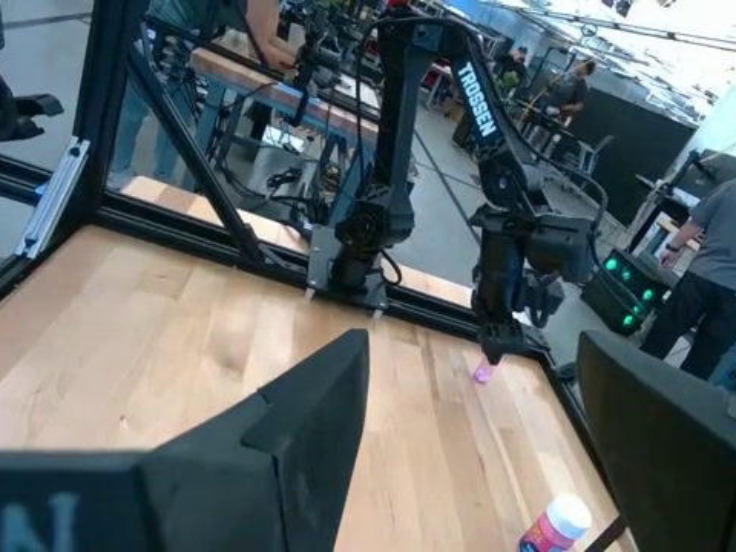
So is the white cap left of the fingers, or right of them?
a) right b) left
a)
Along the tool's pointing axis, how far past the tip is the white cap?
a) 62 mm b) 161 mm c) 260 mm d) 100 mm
c)
